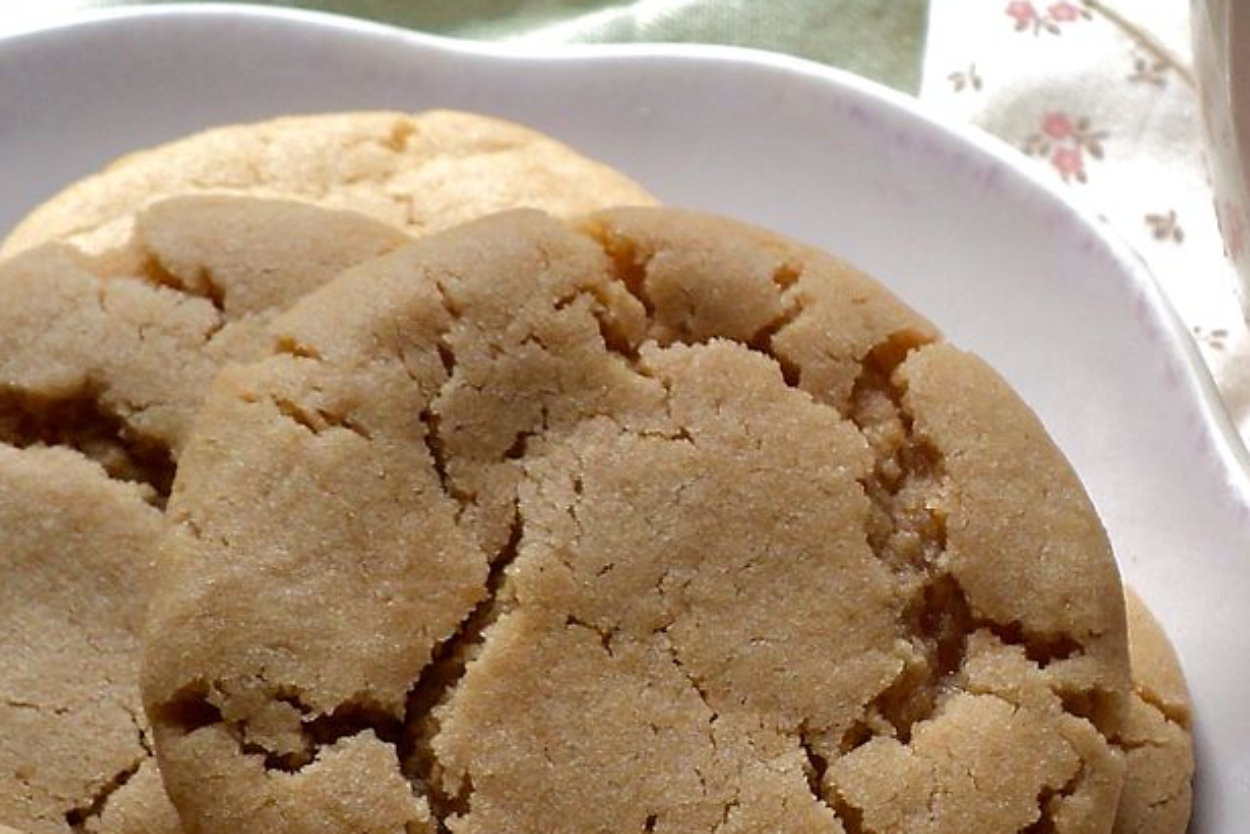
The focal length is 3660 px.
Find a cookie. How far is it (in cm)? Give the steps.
Pixel: (639, 658)
Opposite edges: (173, 501), (1112, 816)
Size in the image = √((1112 − 173)² + (816 − 501)²) = 990 px
Actual size ≈ 7.8 cm
Distance = focal length × actual size / size in the image = 3660 × 7.8 / 990 = 28.8 cm
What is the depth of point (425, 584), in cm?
28.6
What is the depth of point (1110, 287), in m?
0.335
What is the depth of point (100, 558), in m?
0.294
